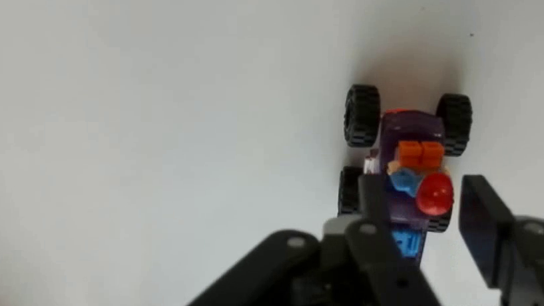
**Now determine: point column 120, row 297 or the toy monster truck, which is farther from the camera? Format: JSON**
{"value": "point column 120, row 297"}

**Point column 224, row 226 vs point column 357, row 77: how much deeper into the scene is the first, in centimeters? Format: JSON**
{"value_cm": 4.7}

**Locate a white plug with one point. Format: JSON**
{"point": null}

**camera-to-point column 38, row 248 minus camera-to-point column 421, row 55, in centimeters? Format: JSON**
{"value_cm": 8.0}

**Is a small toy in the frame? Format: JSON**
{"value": true}

